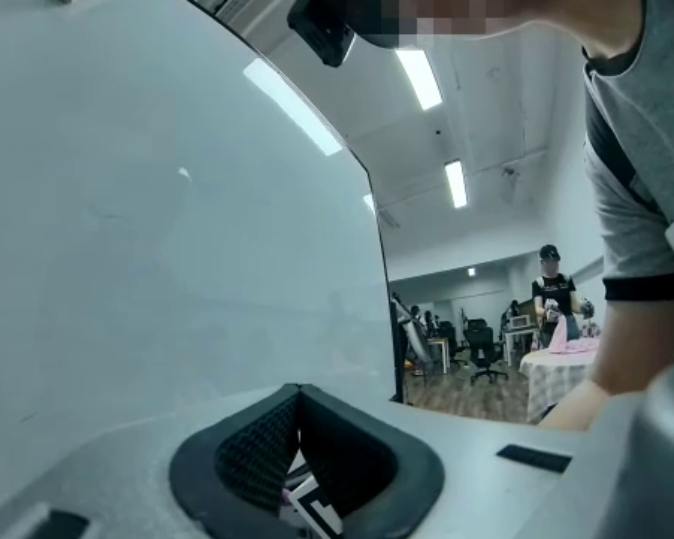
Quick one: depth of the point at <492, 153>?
Approximately 290.9 cm

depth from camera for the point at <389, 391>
Approximately 63.5 cm

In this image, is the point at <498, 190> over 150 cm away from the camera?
Yes

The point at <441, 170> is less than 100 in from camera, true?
No

